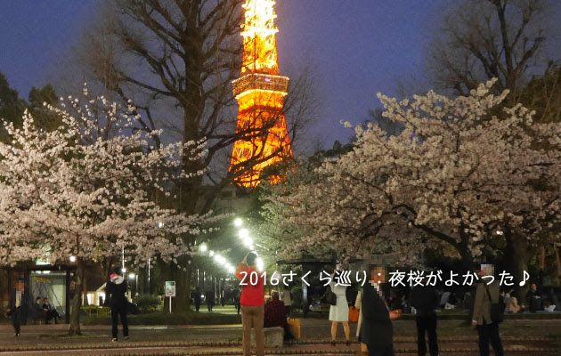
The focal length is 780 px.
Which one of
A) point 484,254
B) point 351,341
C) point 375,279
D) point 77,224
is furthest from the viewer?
point 484,254

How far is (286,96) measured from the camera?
29.8m

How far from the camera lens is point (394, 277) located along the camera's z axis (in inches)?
1110

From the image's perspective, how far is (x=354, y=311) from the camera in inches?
798

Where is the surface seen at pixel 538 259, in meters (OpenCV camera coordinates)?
(16.11, 5.09, 49.06)

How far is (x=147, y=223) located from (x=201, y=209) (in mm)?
10329

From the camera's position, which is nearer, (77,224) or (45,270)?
(77,224)

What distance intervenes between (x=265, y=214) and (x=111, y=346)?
30.9 m

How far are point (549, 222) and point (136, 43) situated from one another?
51.6 feet

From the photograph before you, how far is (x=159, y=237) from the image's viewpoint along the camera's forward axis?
2492cm

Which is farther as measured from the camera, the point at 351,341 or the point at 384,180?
the point at 384,180

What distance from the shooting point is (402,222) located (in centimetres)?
2431

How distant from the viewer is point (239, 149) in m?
35.5

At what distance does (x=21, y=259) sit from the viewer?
74.1ft

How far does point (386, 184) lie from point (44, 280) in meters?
19.2

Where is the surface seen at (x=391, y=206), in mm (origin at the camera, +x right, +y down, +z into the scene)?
(3211, 812, 22734)

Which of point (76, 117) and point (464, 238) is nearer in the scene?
point (464, 238)

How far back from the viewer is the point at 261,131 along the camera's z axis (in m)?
29.0

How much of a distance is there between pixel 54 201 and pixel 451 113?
39.2 feet

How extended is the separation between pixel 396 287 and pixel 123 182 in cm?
1878

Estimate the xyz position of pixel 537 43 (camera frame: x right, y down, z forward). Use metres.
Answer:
(10.22, -5.37, 31.23)

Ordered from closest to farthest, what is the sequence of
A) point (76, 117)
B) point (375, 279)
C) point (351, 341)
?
point (375, 279) < point (351, 341) < point (76, 117)

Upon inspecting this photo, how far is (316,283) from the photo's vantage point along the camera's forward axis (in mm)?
45094
